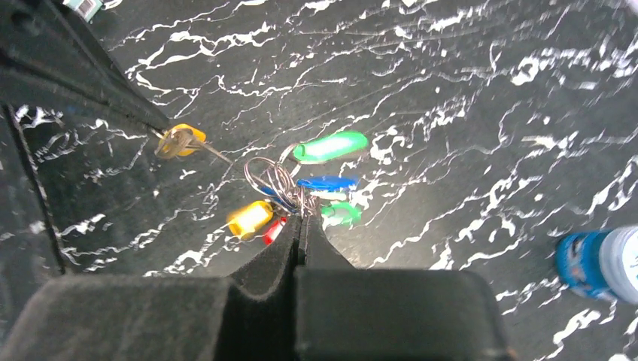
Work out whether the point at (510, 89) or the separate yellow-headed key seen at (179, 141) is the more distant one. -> That's the point at (510, 89).
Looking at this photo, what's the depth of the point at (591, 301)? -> Around 12.5 in.
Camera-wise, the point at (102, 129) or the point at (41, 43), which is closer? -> Closer: the point at (41, 43)
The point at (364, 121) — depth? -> Close to 13.7 in.
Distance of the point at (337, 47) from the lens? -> I'd say 14.5 in.
